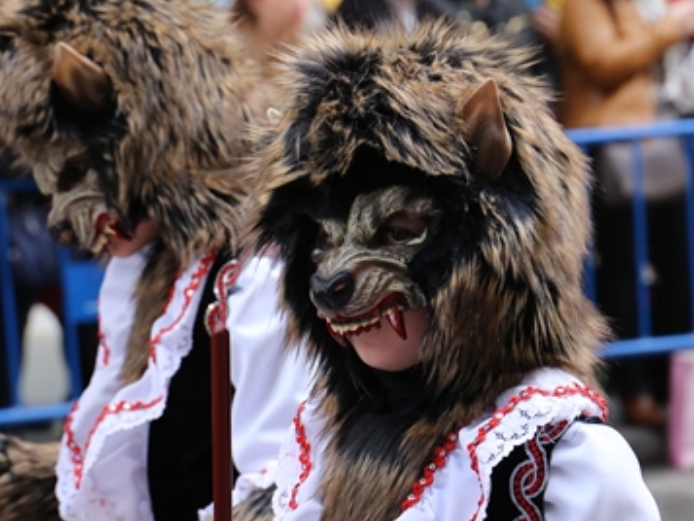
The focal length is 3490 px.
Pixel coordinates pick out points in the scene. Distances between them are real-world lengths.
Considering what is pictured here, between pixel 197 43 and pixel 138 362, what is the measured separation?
51 centimetres

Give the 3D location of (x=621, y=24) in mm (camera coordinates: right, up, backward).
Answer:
(1026, 884, -13109)

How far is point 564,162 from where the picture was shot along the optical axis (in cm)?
409

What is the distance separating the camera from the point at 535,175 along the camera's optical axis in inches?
155

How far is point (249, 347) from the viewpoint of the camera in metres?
5.10

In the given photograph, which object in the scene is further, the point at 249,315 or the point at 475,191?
the point at 249,315

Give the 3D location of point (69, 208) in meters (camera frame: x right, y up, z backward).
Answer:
(-0.43, 0.08, -5.38)

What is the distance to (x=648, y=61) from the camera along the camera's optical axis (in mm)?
13107

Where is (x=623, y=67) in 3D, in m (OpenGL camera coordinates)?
(1.03, 0.72, -13.06)

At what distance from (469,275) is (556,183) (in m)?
0.19

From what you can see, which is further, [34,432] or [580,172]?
[34,432]

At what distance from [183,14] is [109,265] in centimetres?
43

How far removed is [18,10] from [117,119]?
1.20 ft

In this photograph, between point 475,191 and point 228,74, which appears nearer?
point 475,191

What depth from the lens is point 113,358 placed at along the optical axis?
561 centimetres

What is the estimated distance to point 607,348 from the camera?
436 cm

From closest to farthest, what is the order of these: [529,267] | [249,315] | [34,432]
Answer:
[529,267], [249,315], [34,432]

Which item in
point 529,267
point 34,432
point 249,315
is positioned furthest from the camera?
point 34,432

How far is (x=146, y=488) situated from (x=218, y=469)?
1.45 meters

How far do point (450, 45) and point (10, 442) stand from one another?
2.01 m

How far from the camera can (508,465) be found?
151 inches

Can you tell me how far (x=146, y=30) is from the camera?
5434 millimetres

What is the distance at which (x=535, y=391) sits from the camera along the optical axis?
391cm
